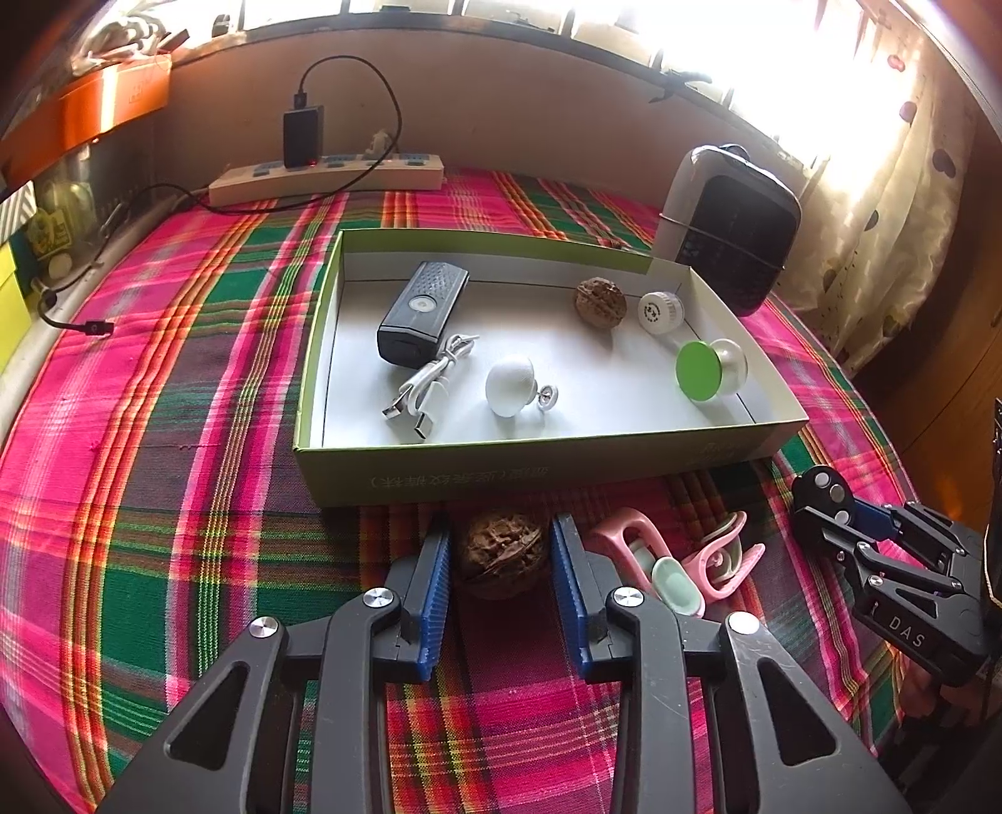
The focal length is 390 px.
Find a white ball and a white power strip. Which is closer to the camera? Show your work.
White ball: pixel (509, 388), depth ≈ 15.0 cm
White power strip: pixel (408, 171), depth ≈ 31.5 cm
Comparison: 15.0 < 31.5
Answer: white ball
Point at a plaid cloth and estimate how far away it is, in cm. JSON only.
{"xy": [189, 394], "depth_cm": 13.8}
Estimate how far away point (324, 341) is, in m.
0.146
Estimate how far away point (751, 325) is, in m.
0.298
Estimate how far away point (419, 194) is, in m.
0.328
